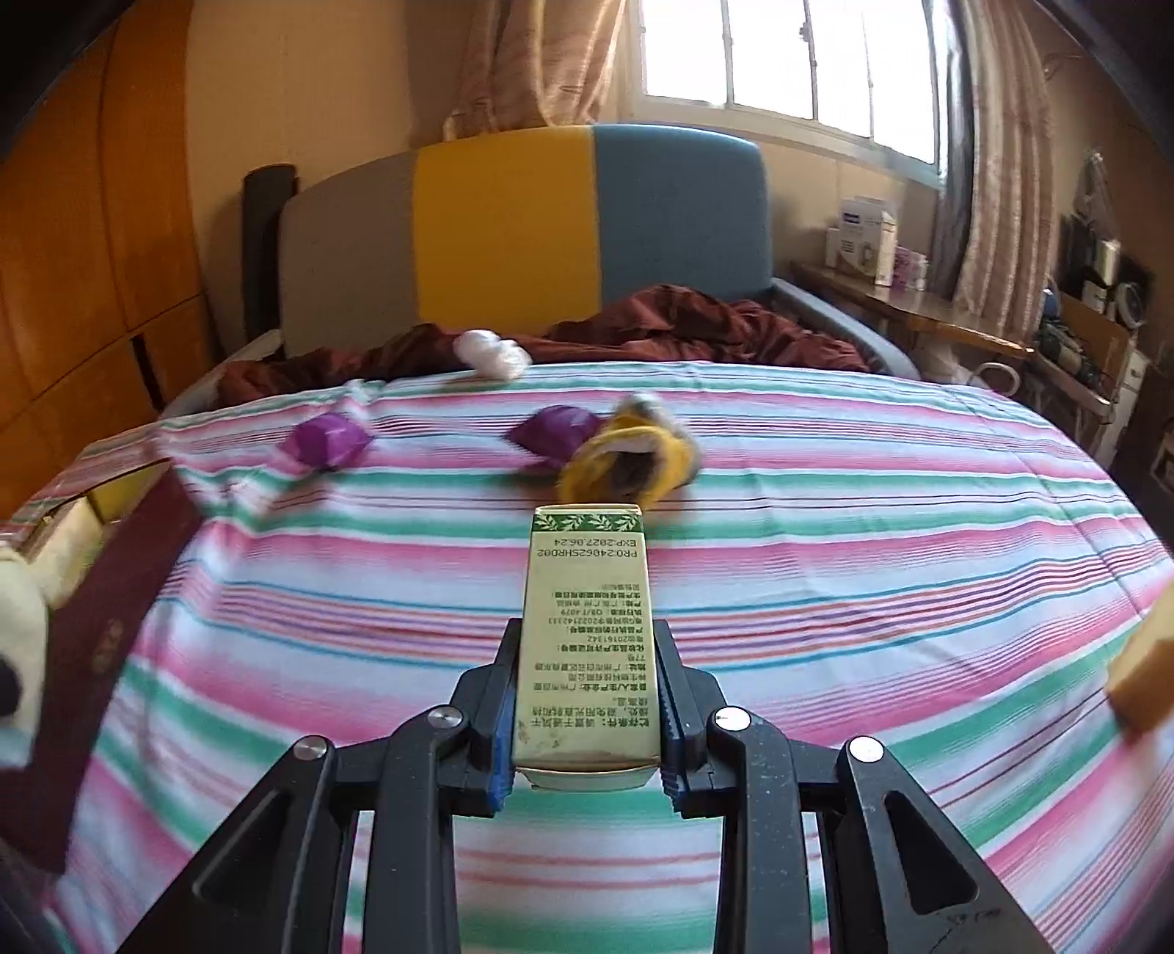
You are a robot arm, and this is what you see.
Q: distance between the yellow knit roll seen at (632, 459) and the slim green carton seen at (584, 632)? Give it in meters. 0.130 m
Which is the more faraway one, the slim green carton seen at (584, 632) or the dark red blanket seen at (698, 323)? The dark red blanket is farther.
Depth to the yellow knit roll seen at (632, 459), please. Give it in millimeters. Around 215 mm.
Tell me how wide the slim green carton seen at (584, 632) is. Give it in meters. Approximately 0.030 m.
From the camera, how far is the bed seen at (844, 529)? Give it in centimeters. Around 22.3 cm.
